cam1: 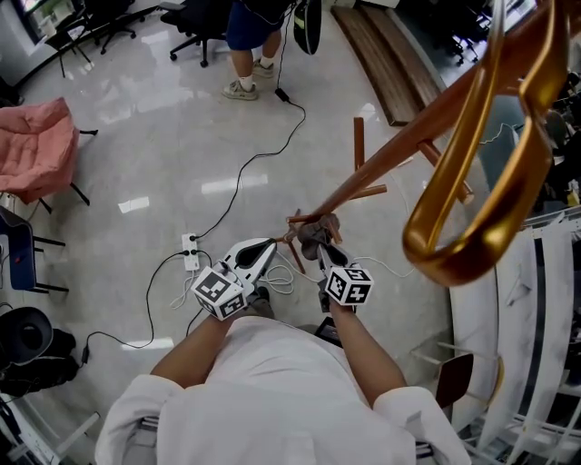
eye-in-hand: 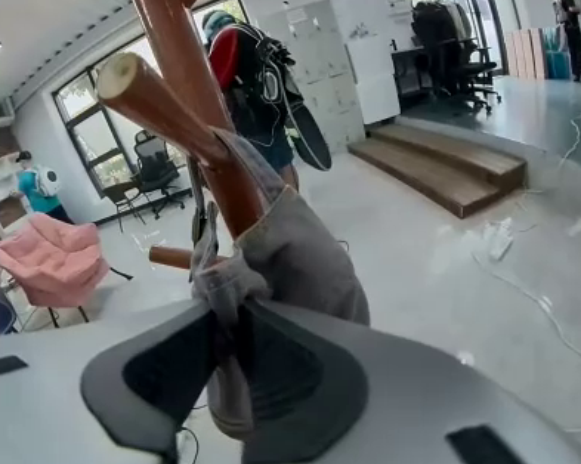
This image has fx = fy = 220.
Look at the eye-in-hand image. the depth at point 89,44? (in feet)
5.1 feet

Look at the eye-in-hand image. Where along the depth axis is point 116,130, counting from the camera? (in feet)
8.4 feet

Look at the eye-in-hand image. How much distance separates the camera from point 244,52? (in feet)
3.1 feet

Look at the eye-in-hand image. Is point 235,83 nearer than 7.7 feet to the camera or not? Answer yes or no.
yes

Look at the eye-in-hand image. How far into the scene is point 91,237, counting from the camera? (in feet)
4.2 feet

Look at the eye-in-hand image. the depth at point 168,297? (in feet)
4.6 feet

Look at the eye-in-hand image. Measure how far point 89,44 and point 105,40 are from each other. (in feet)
0.8 feet

